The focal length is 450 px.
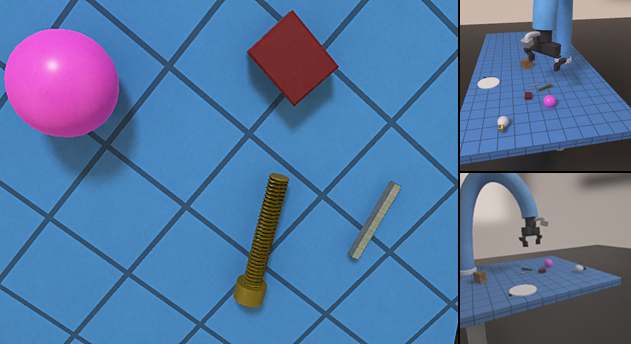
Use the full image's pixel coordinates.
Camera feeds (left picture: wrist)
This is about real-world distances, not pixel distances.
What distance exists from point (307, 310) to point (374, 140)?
9.6cm

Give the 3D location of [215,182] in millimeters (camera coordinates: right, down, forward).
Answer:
(-7, 5, 218)

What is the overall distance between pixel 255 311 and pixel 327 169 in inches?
3.38

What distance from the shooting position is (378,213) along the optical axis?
0.215 metres

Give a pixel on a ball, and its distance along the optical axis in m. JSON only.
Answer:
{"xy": [61, 82], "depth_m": 0.165}

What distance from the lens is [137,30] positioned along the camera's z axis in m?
0.199

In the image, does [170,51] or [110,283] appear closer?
[170,51]

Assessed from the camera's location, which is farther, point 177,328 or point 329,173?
point 177,328

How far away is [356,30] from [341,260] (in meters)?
0.113

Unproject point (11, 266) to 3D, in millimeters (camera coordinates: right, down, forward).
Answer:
(-110, 48, 232)

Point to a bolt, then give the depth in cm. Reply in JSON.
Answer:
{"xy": [261, 245], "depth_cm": 21.5}

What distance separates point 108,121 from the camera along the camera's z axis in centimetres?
21.1

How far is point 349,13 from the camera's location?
19.6 cm

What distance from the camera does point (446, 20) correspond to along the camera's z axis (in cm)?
19.6

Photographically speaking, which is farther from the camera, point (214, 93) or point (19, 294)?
point (19, 294)

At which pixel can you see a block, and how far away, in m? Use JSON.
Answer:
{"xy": [292, 58], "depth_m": 0.185}

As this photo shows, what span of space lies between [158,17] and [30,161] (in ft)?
0.297

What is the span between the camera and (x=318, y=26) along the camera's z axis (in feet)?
0.648

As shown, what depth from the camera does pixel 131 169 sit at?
21.7cm

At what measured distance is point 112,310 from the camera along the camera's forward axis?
9.41 inches
